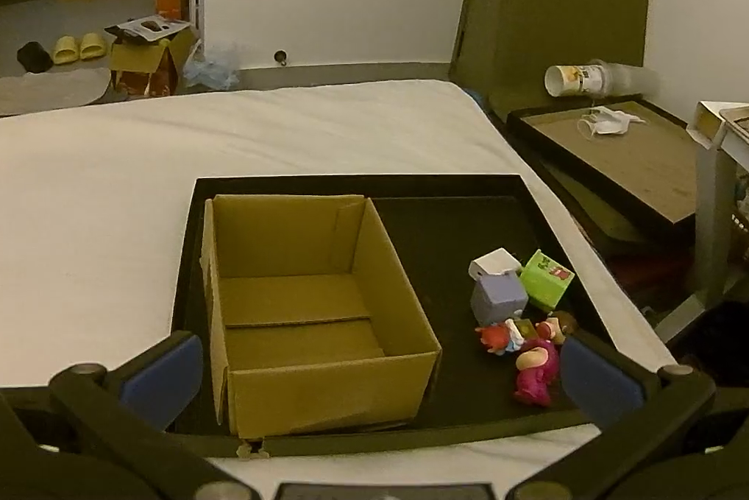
Question: What's the depth of the purple-grey cube at pixel (499, 297) in this frame?
Answer: The depth is 522 mm.

Question: how wide the green cube at pixel (548, 278) is?
Answer: I'd put it at 53 mm.

Question: Guess how far the black tray is from the lens.
Answer: I'd estimate 658 mm.

Question: Given the framed board and the green cube at pixel (548, 278), return the one farther from the camera.
Answer: The framed board is more distant.

Question: How far away from the viewer does the white bed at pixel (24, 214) sit?
Answer: 577 mm from the camera.

